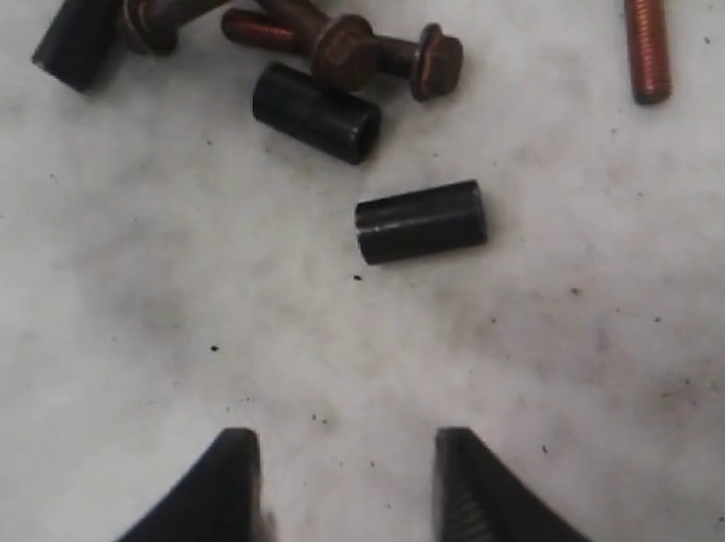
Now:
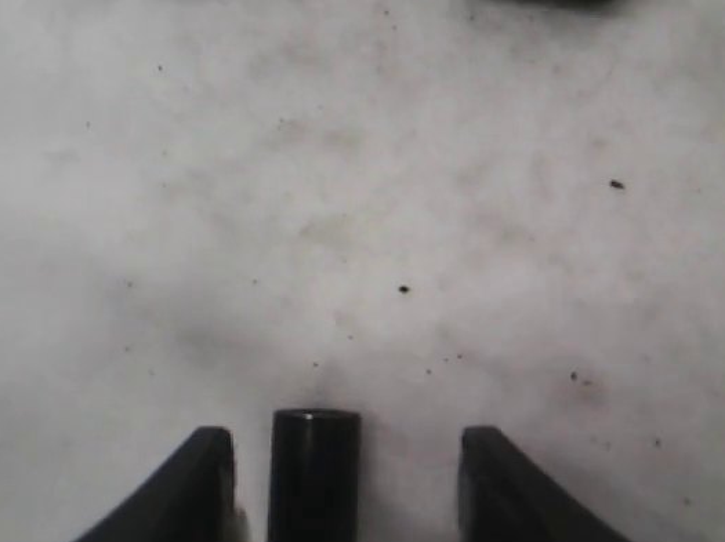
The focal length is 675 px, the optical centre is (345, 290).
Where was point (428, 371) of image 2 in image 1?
[229, 405]
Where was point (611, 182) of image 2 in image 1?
[354, 276]
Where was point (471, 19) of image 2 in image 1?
[267, 151]
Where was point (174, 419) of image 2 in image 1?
[61, 433]
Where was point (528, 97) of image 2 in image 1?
[303, 211]
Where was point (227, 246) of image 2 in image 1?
[97, 310]
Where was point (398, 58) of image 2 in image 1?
[217, 177]
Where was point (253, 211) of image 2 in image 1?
[116, 286]
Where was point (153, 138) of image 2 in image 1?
[48, 228]
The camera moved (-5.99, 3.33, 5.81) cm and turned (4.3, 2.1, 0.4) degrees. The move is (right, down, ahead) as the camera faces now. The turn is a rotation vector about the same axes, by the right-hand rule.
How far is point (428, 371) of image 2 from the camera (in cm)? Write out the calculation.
In image 1: (229, 405)
Lens distortion: small
With the camera's turn undone = (229, 405) rotated by (-4.3, -2.1, -0.4) degrees = (202, 460)
Shift in x = 202 − 428 = -226 px
Pixels from centre = 202 − 345 = -143 px
Depth = (focal length × move right − pixels from centre × move ahead) / shift = (675 × (-5.99) − (-143) × 5.81) / (-226) = (-4043.25 − (-830.83)) / (-226) = -3212.42 / (-226) = 14.2 cm
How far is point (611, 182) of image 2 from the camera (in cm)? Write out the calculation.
In image 1: (354, 276)
Lens distortion: small
With the camera's turn undone = (354, 276) rotated by (-4.3, -2.1, -0.4) degrees = (329, 327)
Shift in x = 329 − 611 = -282 px
Pixels from centre = 329 − 345 = -16 px
Depth = (focal length × move right − pixels from centre × move ahead) / shift = (675 × (-5.99) − (-16) × 5.81) / (-282) = (-4043.25 − (-92.96)) / (-282) = -3950.29 / (-282) = 14.0 cm
